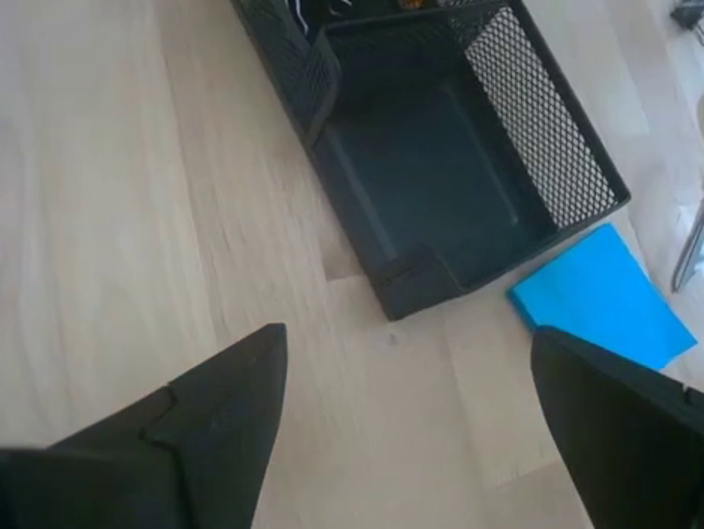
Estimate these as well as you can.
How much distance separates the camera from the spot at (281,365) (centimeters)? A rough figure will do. About 9 centimeters.
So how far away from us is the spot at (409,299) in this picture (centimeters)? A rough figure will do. About 19 centimeters.
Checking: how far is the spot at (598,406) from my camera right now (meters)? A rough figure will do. About 0.08 meters.
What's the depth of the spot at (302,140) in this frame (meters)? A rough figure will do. About 0.21 meters.
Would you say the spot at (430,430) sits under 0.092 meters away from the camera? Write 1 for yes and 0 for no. 0
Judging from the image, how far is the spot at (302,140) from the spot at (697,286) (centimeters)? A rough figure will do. About 24 centimeters.
